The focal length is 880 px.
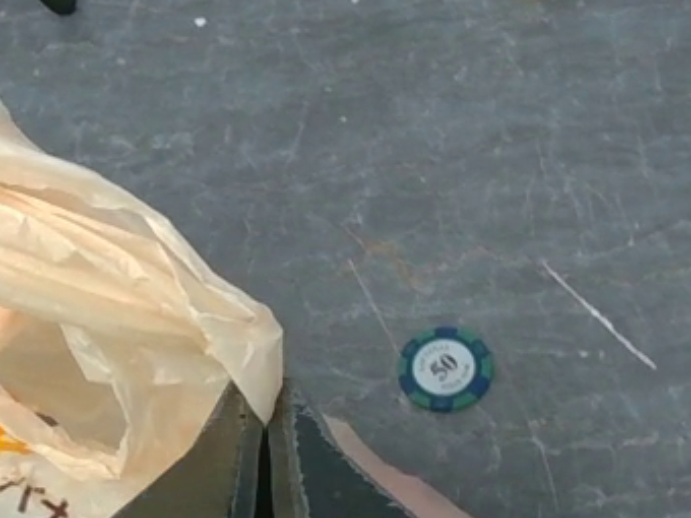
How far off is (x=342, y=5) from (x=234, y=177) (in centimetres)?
13.7

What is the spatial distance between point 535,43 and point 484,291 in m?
0.158

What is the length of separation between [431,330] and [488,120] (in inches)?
4.97

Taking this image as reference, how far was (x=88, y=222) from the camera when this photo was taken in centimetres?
13.7

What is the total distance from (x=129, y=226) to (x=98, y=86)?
427 millimetres

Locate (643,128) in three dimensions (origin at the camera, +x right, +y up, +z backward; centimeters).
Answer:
(14.2, 6.2, -43.6)

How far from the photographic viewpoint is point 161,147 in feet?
1.617

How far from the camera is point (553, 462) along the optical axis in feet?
1.149

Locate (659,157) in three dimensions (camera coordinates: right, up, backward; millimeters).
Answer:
(146, 47, -425)

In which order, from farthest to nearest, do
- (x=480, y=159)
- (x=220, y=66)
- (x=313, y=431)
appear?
(x=220, y=66) → (x=480, y=159) → (x=313, y=431)

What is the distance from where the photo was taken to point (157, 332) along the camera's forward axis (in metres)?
0.137

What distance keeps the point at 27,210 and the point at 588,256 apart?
0.308 meters

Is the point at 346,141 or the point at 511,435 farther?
the point at 346,141

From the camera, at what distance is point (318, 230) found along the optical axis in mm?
438

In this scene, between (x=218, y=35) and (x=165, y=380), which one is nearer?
(x=165, y=380)

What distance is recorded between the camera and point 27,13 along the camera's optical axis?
0.595m

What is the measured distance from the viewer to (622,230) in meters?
0.406

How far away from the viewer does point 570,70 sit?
0.467 metres

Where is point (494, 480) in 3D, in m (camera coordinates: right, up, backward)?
(0.059, -0.088, -0.350)

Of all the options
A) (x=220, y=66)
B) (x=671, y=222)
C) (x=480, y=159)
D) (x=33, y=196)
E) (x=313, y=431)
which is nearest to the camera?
(x=313, y=431)

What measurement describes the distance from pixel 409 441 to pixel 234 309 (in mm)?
249

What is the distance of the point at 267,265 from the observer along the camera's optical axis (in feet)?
1.415

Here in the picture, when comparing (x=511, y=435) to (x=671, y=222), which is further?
(x=671, y=222)
